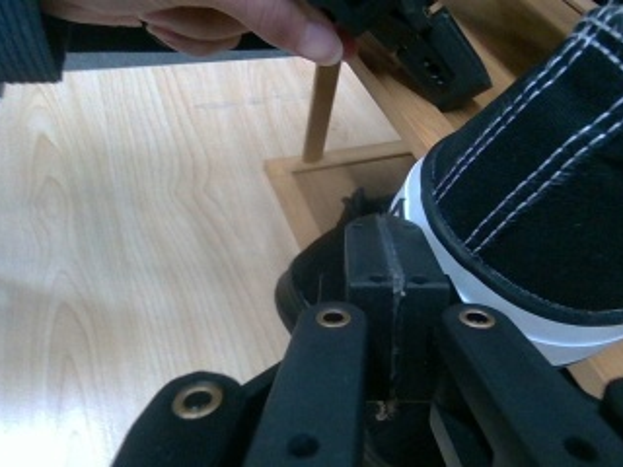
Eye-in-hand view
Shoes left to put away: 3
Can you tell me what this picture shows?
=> A black gripper is held over a black shoe with white stitching and a white sole beside a wooden rack on a light wood-look surface, with a person's hand at the top.
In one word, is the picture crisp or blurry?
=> Blurry
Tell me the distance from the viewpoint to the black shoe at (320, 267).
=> 25.9 centimetres
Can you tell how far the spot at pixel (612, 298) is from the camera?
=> 11.2 centimetres
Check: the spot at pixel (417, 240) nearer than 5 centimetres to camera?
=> No
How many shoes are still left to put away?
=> 3 shoes
